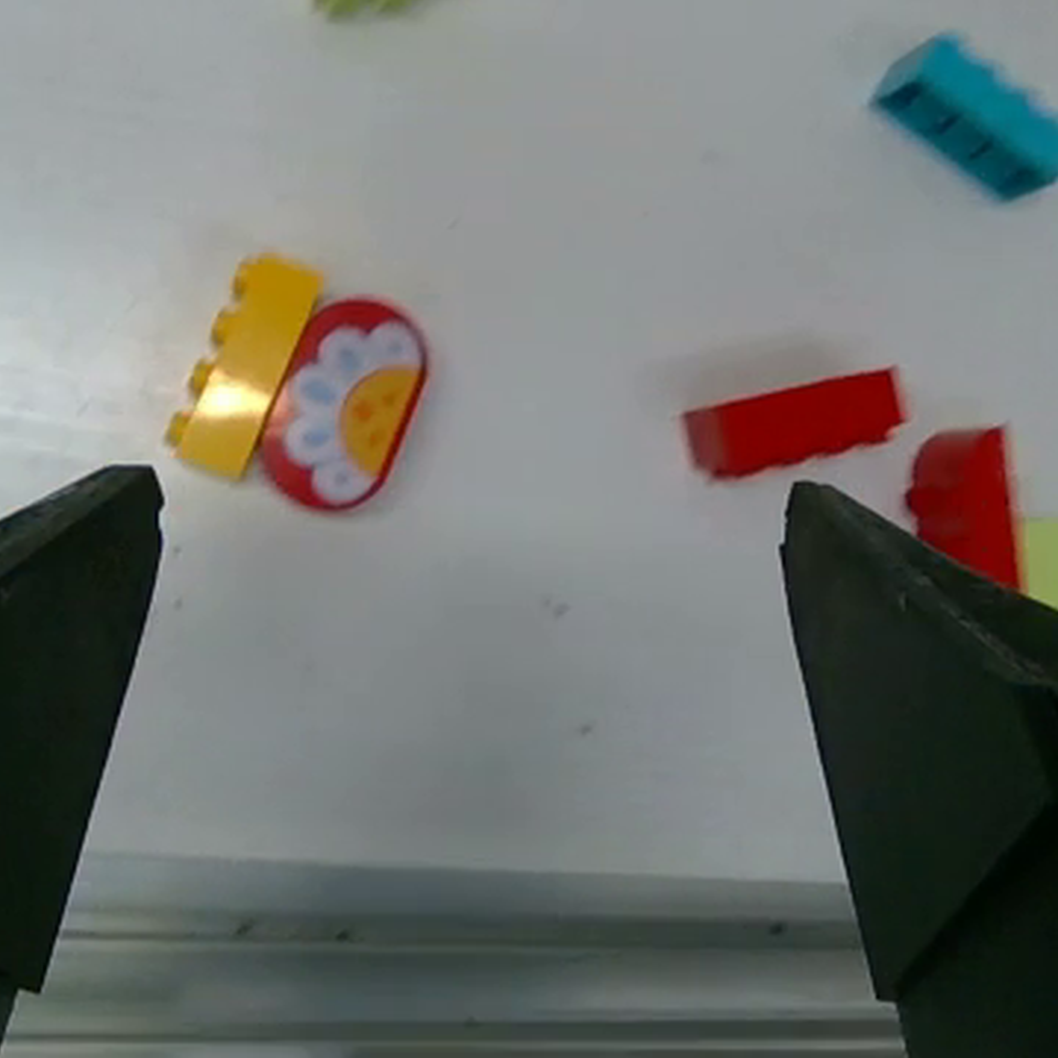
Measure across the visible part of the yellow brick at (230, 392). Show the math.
Physical size ~ 6.3 cm
Edges: (199, 466), (288, 261)
Apparent size = sqrt((288 - 199)**2 + (466 - 261)**2) = 223 px
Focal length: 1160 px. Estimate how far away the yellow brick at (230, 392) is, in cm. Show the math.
Depth = focal length * physical size / apparent size = 1160 * 6.3 / 223 = 32.8 cm
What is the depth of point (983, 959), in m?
0.09
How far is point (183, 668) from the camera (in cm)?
34.2
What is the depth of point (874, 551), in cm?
11.4
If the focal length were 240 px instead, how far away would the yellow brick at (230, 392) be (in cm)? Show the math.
Depth = focal length * physical size / apparent size = 240 * 6.3 / 223 = 6.8 cm
